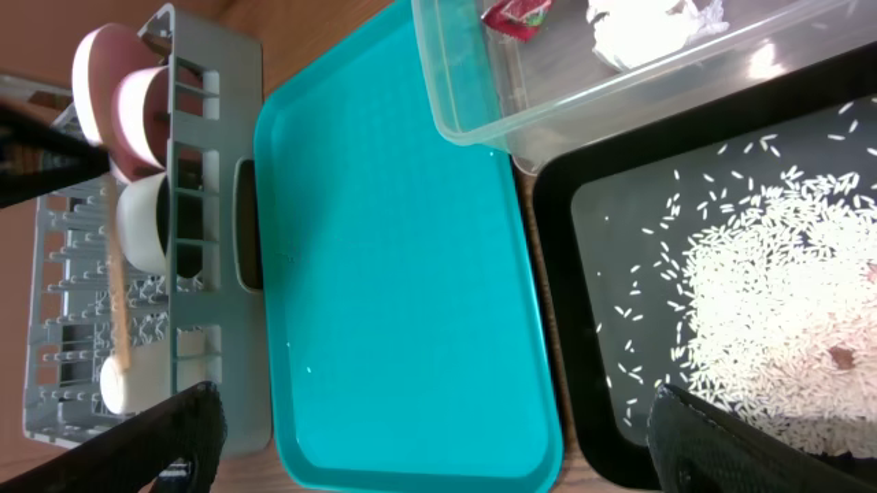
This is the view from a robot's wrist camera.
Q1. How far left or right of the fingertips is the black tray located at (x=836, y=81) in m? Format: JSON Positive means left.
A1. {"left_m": -0.185}

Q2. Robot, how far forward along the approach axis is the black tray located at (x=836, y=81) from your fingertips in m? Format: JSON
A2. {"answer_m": 0.147}

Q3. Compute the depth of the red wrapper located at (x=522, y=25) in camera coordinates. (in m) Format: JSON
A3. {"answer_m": 0.306}

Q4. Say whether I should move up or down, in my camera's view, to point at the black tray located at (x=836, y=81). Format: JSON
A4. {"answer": "up"}

